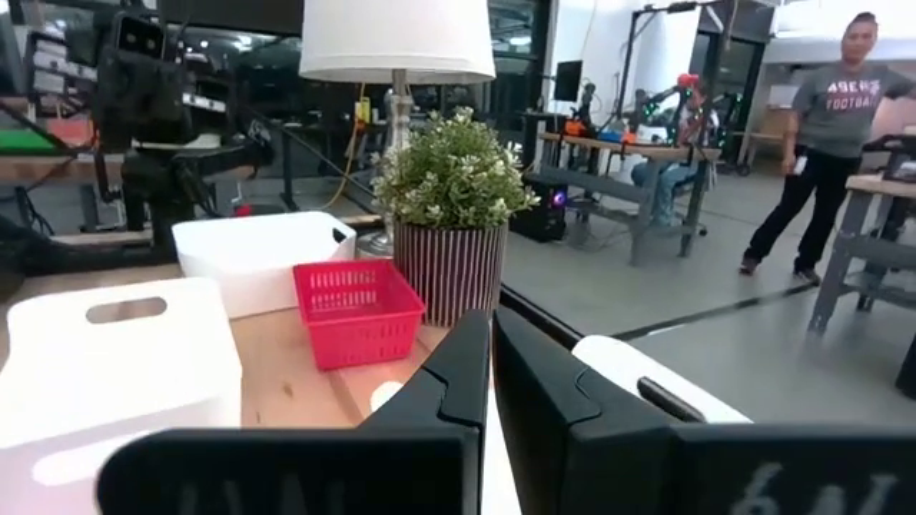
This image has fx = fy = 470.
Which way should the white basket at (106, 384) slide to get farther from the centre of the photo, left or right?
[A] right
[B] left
B
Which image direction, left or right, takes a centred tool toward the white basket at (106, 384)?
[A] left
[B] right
A
